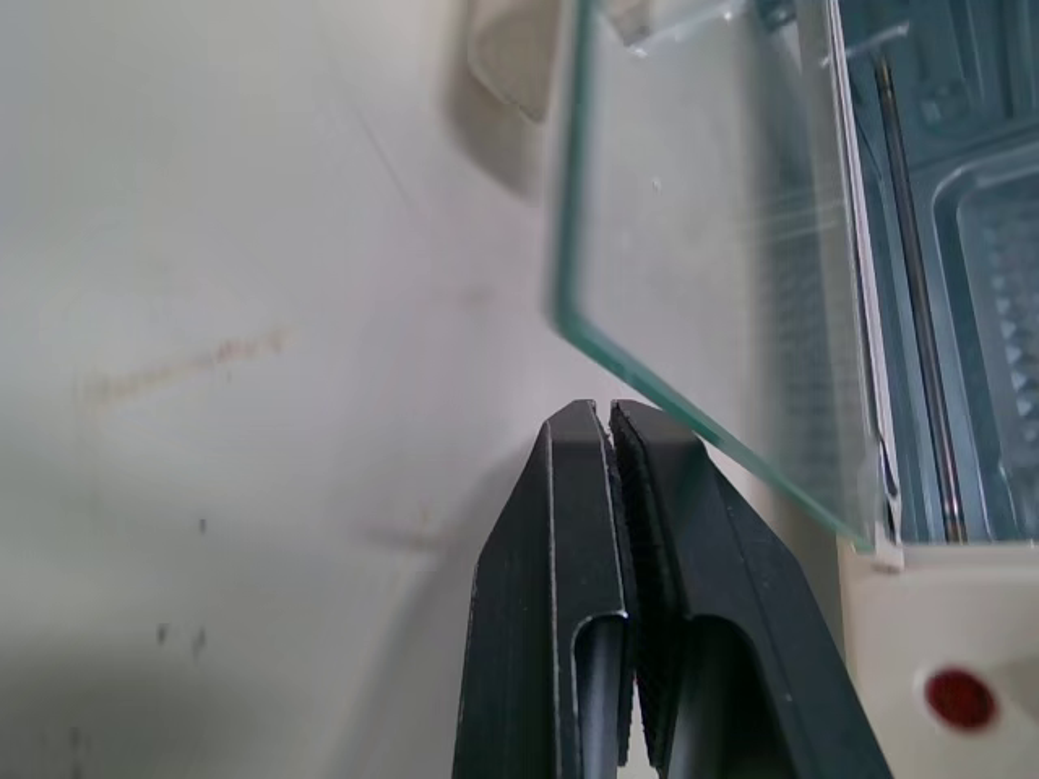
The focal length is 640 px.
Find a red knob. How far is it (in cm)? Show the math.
Location: (958, 698)
Edge pixels: (939, 717), (983, 681)
Span in the image = √((983 − 939)² + (717 − 681)²) = 57 px
True span ≈ 1.3 cm
Distance from the camera = focal length × true span ÷ span in the image = 640 × 1.3 ÷ 57 = 14.6 cm
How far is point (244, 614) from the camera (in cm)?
7.2
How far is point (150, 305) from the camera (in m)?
0.070
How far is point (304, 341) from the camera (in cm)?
8.4
